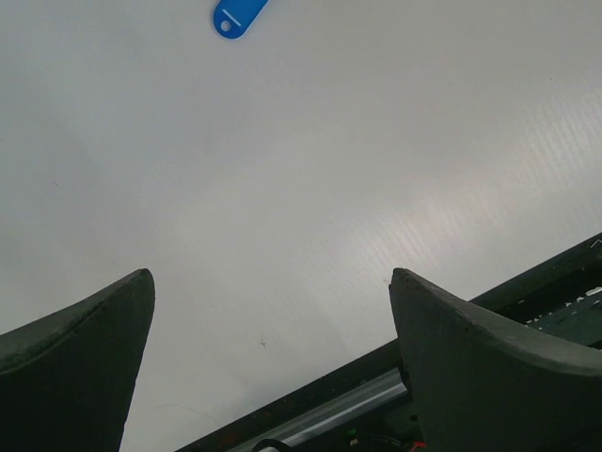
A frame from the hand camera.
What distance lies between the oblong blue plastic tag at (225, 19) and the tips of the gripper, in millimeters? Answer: Looks like 175 mm.
